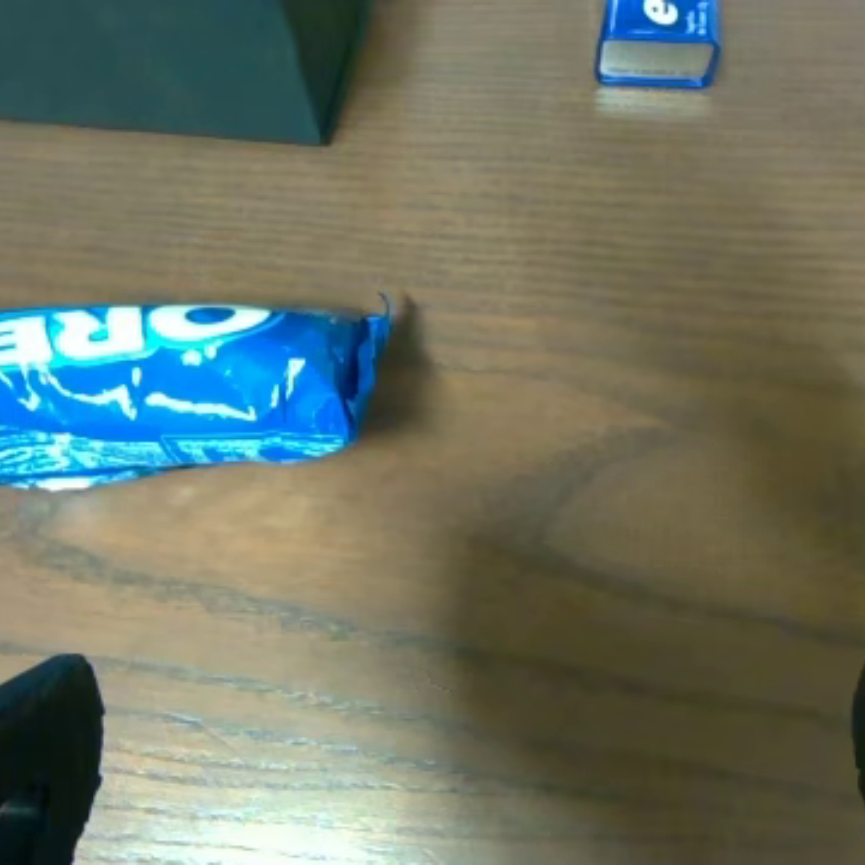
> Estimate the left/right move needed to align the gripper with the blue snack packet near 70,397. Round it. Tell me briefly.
About 9 centimetres to the left.
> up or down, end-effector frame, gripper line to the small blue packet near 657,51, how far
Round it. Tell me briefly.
Looks like 8 centimetres up.
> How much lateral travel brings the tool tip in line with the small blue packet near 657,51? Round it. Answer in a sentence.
My estimate is 6 centimetres to the right.
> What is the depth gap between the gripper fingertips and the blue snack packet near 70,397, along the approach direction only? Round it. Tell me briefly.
The blue snack packet near 70,397: 10 centimetres.
